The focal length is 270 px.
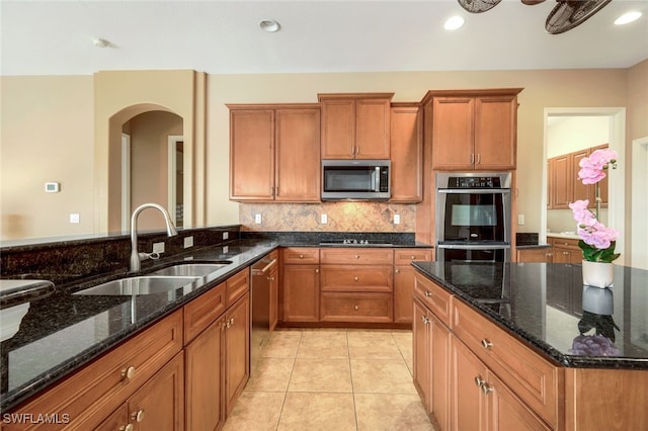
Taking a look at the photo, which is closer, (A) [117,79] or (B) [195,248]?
(B) [195,248]

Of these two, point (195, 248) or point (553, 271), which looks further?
point (195, 248)

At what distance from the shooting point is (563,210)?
4762mm

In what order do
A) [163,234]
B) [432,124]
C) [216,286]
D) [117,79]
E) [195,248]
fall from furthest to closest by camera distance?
[117,79] → [432,124] → [195,248] → [163,234] → [216,286]

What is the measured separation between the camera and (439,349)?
54.1 inches

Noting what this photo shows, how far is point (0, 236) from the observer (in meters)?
3.59

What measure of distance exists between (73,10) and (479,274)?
400 centimetres

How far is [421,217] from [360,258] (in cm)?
94

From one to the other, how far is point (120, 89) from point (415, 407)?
4636 mm

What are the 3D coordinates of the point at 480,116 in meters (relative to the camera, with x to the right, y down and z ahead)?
(1.63, -1.03, 2.81)

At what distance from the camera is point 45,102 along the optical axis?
3.60m

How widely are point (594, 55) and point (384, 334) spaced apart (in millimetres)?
3928

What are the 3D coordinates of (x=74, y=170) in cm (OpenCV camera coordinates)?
(-332, -60, 359)

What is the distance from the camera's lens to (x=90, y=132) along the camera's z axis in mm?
3592

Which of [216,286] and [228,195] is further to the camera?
[228,195]

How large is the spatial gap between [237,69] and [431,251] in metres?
3.20

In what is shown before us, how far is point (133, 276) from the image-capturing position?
1474mm

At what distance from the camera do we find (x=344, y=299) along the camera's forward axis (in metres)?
2.93

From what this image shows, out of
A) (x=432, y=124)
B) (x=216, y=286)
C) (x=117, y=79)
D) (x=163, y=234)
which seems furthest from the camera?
(x=117, y=79)

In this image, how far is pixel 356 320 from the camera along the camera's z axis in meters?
2.91

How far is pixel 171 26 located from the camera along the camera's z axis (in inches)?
104

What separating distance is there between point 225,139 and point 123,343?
10.5 ft

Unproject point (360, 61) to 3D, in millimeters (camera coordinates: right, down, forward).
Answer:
(436, -1820, 3182)
